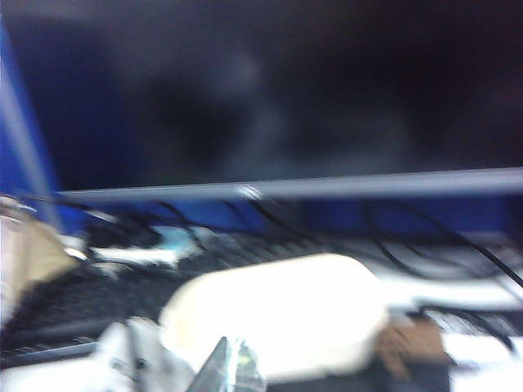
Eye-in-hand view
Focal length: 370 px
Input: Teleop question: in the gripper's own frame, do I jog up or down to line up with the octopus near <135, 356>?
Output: Shift down.
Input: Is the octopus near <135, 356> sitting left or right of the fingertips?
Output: For the octopus near <135, 356>, it's left.
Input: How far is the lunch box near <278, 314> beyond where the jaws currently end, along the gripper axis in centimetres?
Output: 20.0 cm or so.
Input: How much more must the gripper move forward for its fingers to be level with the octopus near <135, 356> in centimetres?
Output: It's 13.6 cm.
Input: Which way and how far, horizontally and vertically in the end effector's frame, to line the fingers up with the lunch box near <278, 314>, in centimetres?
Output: Go 1.7 cm right and 22.3 cm down.
